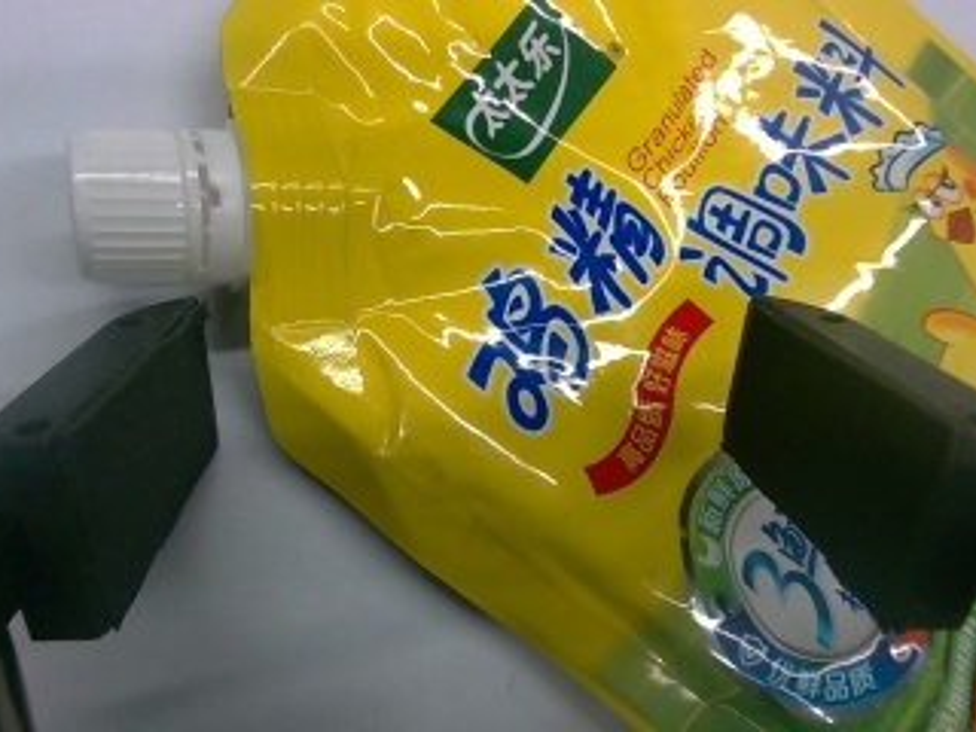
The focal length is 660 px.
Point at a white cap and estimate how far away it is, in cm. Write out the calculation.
Pixel: (141, 202)
Edge pixels: (74, 213), (245, 203)
Size in the image = sqrt((245 - 74)^2 + (213 - 203)^2) = 171 px
Actual size ≈ 2.1 cm
Distance = focal length * actual size / size in the image = 660 * 2.1 / 171 = 8.1 cm
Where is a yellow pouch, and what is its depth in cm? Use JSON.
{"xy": [635, 306], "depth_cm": 10.8}
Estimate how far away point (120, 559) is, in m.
0.066
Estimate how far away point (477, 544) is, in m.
0.096
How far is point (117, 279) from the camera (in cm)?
8.9
